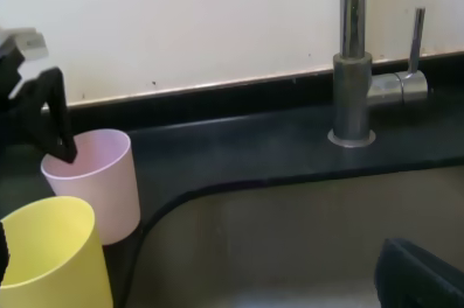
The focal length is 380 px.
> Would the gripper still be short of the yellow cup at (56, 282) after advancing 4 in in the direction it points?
No
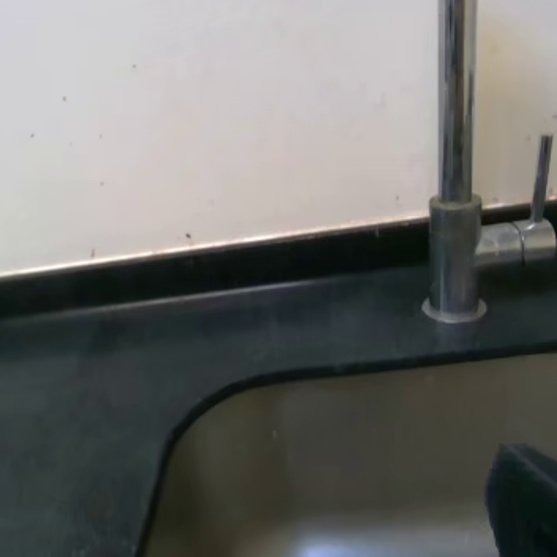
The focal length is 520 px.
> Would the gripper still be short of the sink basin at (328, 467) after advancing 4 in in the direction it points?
Yes
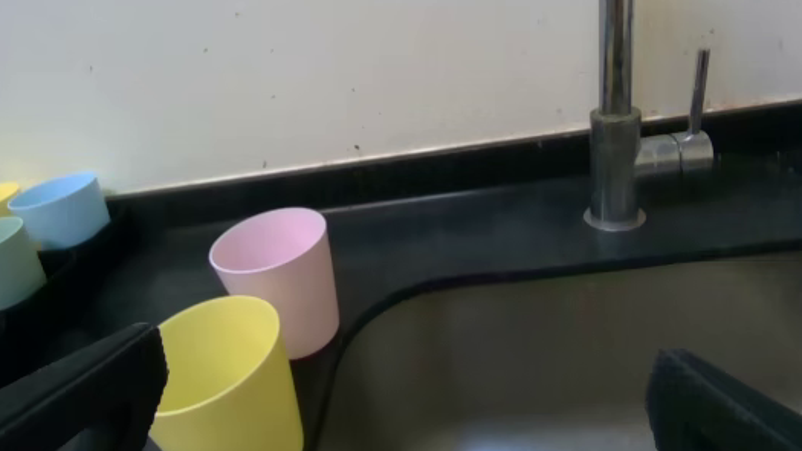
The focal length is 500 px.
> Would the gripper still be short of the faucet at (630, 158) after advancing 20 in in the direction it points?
No
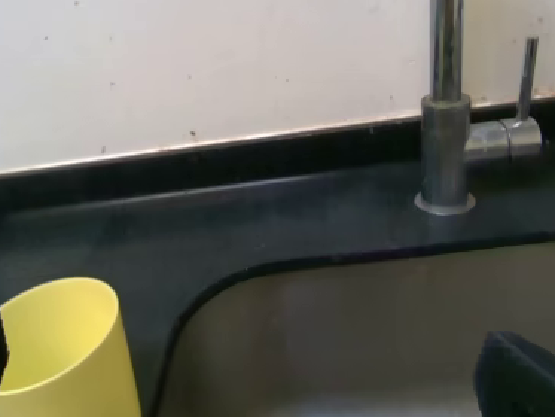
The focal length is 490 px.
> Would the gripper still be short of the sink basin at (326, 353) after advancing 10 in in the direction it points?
No
